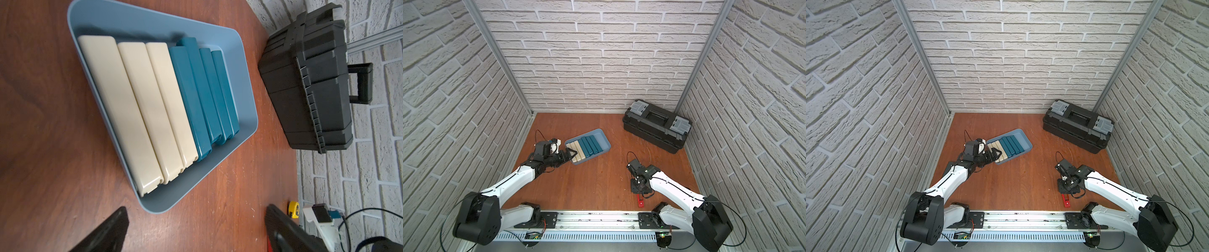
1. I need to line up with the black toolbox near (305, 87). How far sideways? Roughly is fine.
0.29 meters right
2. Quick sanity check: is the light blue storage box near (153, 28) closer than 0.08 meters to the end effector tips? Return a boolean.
False
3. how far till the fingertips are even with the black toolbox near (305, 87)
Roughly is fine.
About 0.32 meters
